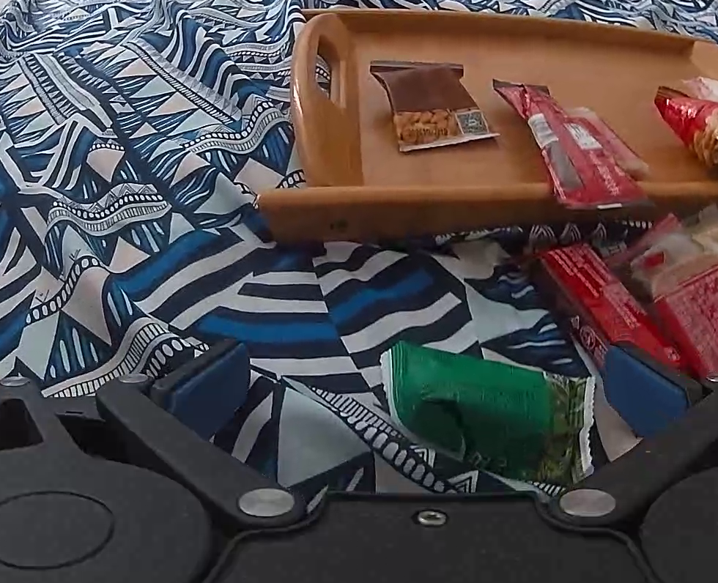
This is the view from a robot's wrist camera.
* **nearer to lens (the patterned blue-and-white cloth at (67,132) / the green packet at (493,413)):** The green packet.
